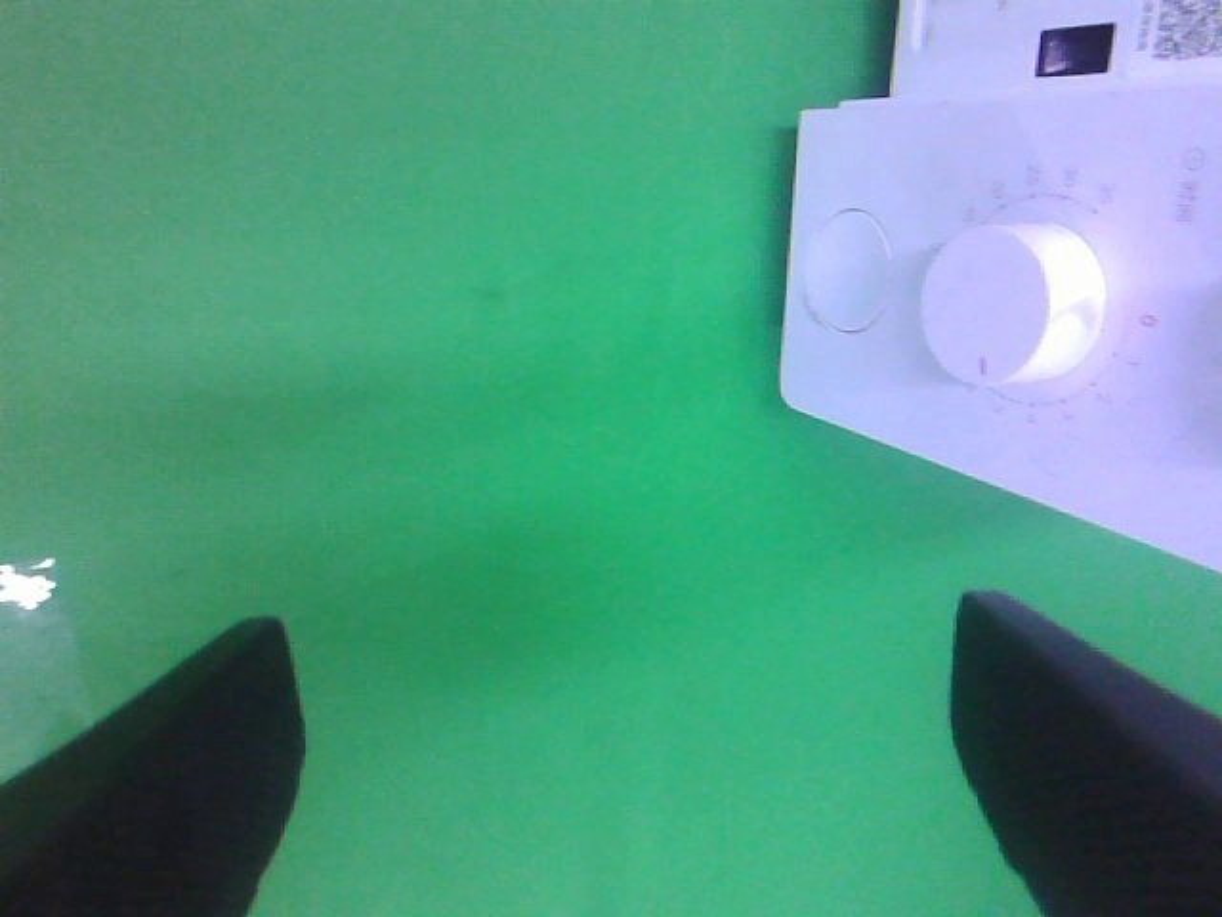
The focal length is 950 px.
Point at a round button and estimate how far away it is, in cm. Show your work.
Pixel: (846, 274)
Opposite edges: (846, 209), (846, 331)
Size in the image = 331 - 209 = 122 px
Actual size ≈ 3.4 cm
Depth = focal length * actual size / size in the image = 950 * 3.4 / 122 = 26.5 cm
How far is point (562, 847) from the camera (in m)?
0.342
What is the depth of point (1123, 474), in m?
0.197
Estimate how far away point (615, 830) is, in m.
0.353
